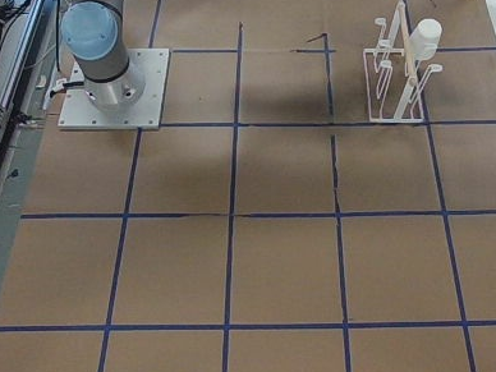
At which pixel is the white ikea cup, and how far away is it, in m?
(426, 37), 1.116 m
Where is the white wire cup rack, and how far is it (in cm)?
(395, 83), 123.0 cm
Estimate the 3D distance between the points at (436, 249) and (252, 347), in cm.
43.8
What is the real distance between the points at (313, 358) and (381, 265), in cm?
23.6
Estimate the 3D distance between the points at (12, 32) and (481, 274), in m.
2.224
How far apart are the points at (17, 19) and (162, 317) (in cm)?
192.1
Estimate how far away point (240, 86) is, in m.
1.242
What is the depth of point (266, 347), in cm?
92.6
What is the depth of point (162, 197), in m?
1.085
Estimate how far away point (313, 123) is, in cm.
118.3
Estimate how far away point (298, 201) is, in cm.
107.9
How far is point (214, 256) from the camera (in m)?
1.016
